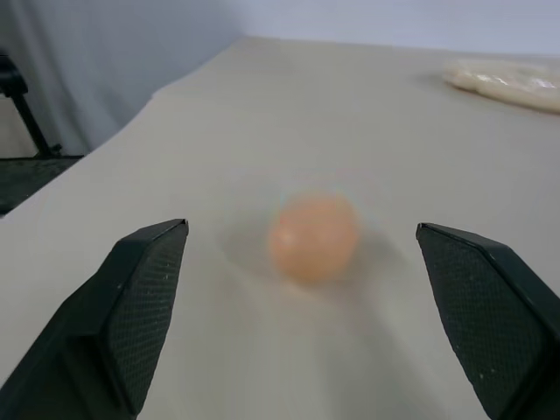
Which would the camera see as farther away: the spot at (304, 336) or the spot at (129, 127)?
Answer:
The spot at (129, 127).
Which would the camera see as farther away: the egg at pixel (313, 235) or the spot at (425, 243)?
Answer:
The egg at pixel (313, 235).
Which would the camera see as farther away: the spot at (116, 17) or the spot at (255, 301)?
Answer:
The spot at (116, 17).
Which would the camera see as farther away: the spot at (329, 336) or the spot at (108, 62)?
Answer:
The spot at (108, 62).
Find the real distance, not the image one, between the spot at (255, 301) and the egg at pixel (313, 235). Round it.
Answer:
0.04m.
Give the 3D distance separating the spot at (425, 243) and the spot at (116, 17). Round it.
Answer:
0.96m.
